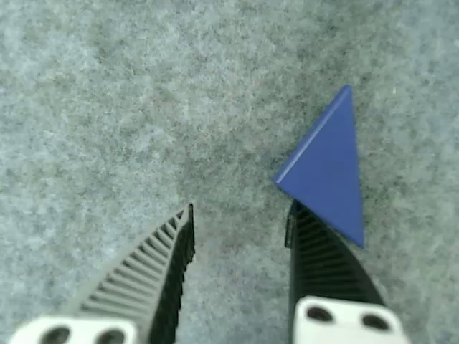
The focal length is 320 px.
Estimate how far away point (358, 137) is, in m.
0.14
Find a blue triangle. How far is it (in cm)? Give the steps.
Position in the image: (319, 175)
Opposite edges: (277, 172), (357, 166)
Size in the image = sqrt((357 - 277)**2 + (172 - 166)**2) = 80 px
Real size ~ 3.2 cm
Depth = focal length * real size / size in the image = 320 * 3.2 / 80 = 12.8 cm
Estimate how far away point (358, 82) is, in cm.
13.7
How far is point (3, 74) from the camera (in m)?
0.12
